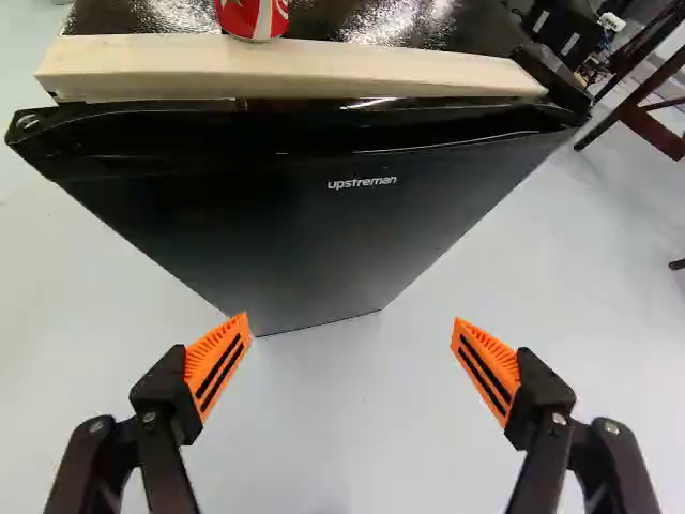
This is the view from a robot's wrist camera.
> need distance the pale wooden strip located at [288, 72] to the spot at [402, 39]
Taking depth into account, the pale wooden strip located at [288, 72] and the spot at [402, 39] are 13.6 centimetres apart.
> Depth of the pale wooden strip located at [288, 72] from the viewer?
The z-distance from the camera to the pale wooden strip located at [288, 72] is 20.8 centimetres.
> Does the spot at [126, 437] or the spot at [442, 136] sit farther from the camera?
Of the spot at [126, 437] and the spot at [442, 136], the more distant from the viewpoint is the spot at [442, 136].
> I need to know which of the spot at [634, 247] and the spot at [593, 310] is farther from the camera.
Of the spot at [634, 247] and the spot at [593, 310], the one farther from the camera is the spot at [634, 247].
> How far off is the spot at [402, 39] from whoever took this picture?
The photo places the spot at [402, 39] at a depth of 25.7 centimetres.
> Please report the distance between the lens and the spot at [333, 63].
The spot at [333, 63] sits 22.0 centimetres from the camera.
